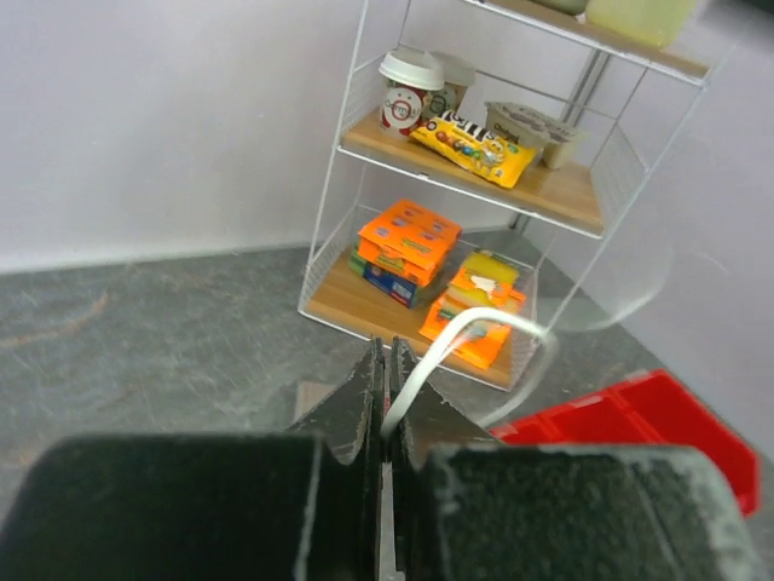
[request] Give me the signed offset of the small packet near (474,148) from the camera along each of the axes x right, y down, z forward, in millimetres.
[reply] (85, -151, 500)
